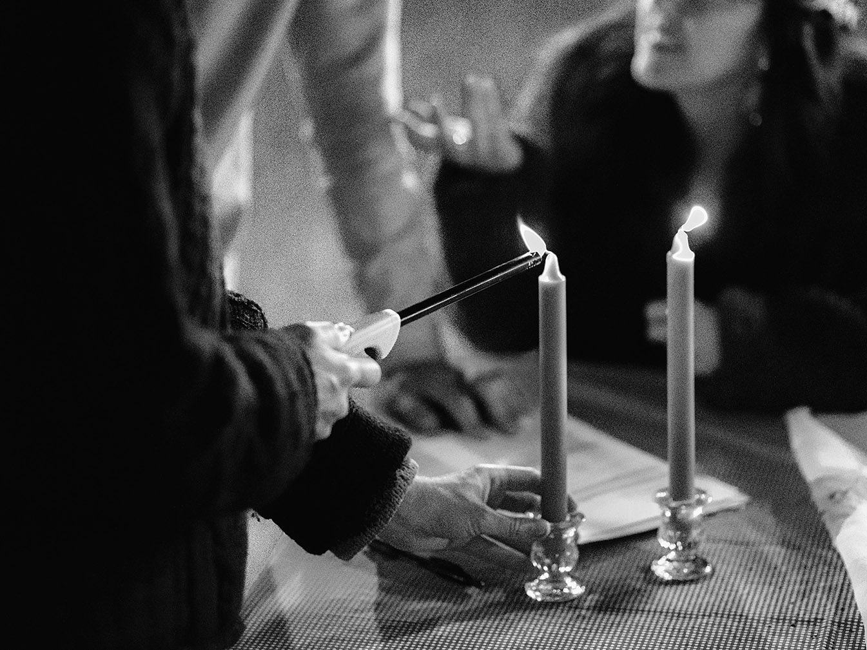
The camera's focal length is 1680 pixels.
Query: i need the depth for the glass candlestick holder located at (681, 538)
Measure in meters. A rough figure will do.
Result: 1.4m
